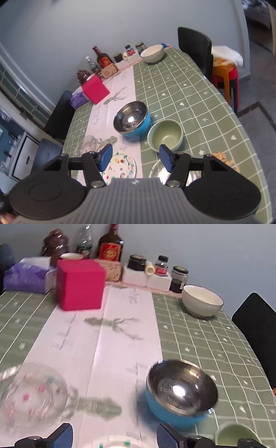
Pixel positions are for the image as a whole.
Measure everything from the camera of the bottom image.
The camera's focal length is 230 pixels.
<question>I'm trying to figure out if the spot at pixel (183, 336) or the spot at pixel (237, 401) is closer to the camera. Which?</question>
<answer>spot at pixel (237, 401)</answer>
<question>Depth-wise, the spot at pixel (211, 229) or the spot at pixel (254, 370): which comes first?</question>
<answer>spot at pixel (254, 370)</answer>
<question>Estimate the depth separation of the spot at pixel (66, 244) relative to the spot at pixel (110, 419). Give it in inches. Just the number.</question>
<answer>17.8</answer>
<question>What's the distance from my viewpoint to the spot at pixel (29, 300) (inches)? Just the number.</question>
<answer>25.2</answer>
